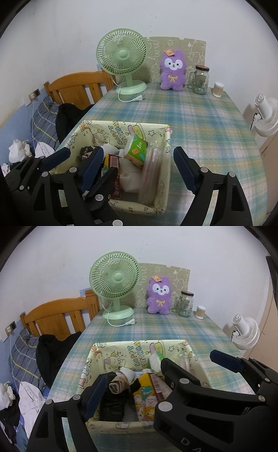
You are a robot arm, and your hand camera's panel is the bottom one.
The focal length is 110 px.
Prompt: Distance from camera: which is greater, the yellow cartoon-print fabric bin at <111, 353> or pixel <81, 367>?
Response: pixel <81, 367>

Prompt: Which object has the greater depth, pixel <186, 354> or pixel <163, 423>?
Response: pixel <186, 354>

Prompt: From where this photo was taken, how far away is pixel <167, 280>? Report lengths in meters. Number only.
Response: 0.50

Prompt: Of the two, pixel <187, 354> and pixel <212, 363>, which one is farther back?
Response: pixel <212, 363>

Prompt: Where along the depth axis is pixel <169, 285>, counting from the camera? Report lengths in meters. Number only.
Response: 0.50

